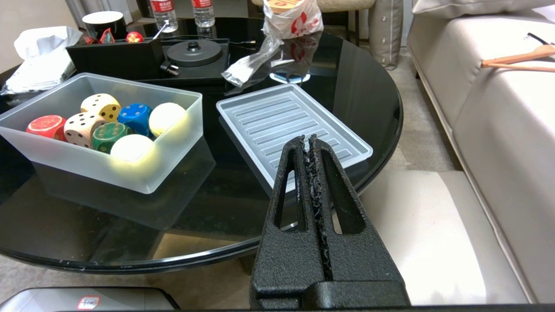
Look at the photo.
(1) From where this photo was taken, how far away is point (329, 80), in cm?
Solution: It's 64.4 centimeters away.
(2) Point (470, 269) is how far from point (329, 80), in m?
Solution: That's roughly 0.548 meters.
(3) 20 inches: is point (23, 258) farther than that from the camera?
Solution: No.
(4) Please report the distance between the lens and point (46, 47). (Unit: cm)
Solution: That's 65.3 centimeters.
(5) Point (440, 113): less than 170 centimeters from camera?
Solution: Yes.
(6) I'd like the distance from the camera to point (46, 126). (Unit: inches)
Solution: It's 17.0 inches away.
